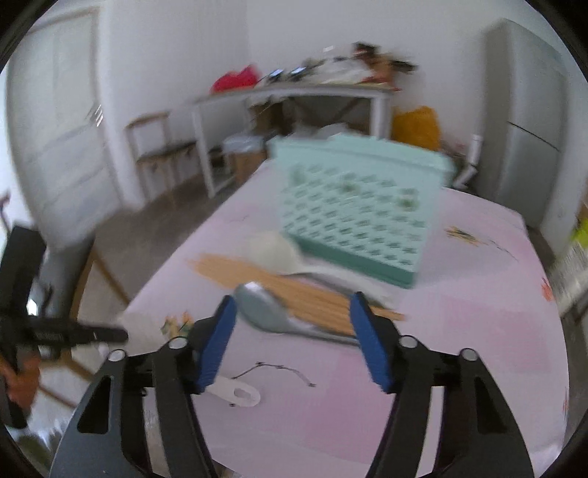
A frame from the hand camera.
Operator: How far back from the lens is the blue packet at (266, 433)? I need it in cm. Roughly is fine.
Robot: blue packet not found
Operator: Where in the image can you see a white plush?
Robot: can't see any white plush
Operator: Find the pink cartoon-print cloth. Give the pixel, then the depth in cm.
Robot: (455, 347), 17 cm
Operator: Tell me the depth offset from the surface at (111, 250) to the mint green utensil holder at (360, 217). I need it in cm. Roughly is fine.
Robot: about -89 cm
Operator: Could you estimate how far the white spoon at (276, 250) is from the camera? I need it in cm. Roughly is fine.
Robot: about 27 cm
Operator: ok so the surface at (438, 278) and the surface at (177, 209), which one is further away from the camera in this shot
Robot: the surface at (177, 209)
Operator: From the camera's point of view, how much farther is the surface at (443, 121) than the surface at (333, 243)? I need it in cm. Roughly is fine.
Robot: about 119 cm
